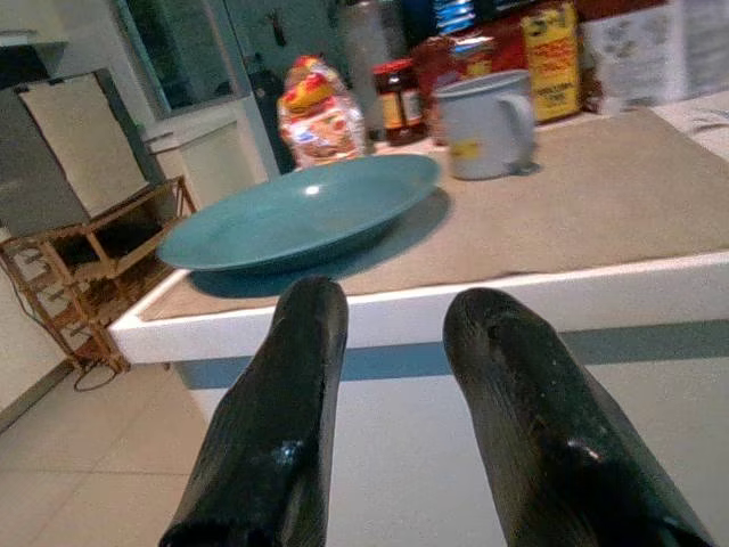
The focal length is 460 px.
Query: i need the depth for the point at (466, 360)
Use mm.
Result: 89 millimetres.
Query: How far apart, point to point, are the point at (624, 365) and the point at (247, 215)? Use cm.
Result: 34.2 centimetres.
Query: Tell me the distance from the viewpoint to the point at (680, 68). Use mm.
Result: 448 millimetres.
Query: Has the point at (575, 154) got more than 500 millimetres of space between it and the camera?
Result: No.
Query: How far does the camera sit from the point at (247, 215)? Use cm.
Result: 45.4 centimetres.
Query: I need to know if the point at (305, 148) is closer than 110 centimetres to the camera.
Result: Yes.
